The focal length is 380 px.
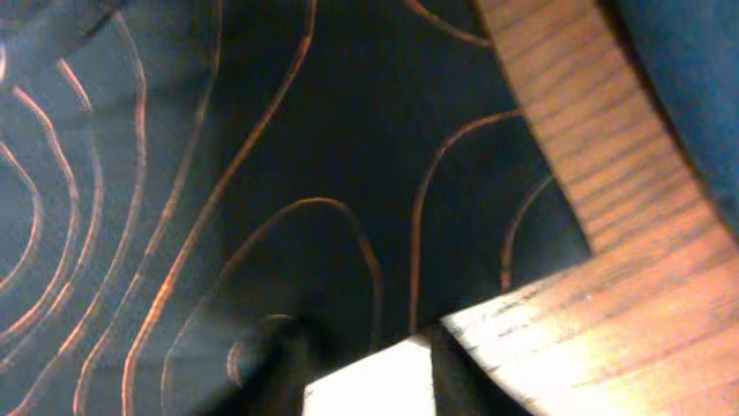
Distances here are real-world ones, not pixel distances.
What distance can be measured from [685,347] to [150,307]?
0.452ft

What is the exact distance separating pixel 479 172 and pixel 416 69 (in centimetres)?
2.6

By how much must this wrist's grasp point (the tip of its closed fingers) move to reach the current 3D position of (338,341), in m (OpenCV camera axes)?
(-0.007, -0.001, 0.000)

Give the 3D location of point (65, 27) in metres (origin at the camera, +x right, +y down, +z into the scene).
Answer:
(-0.063, -0.038, 0.078)

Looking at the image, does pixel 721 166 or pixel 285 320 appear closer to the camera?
pixel 721 166

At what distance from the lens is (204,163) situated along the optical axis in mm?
85

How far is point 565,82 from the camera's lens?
8.0cm

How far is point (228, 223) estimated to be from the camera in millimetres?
88

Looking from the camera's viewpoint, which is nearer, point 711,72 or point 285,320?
point 711,72

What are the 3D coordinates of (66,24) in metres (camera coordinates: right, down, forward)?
(-0.063, -0.038, 0.078)

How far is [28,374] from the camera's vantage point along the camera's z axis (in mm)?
102

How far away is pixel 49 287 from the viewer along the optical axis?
0.313ft

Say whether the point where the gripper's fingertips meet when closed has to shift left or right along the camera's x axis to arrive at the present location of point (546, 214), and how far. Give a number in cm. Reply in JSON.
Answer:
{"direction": "right", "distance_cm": 4.1}

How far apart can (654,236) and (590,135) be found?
0.03m

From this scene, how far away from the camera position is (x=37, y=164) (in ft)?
0.28

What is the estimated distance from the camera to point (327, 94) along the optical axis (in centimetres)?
7.9

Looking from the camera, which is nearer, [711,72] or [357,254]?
[711,72]

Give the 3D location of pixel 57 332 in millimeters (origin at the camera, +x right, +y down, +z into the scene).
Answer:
(-82, 33, 98)

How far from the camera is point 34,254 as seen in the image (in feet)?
0.30

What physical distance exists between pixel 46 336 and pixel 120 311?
0.075 feet

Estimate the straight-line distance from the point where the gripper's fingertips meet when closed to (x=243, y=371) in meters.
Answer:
0.03

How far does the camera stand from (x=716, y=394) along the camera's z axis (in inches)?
3.88

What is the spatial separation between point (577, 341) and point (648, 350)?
0.02m

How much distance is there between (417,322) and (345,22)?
0.07 meters
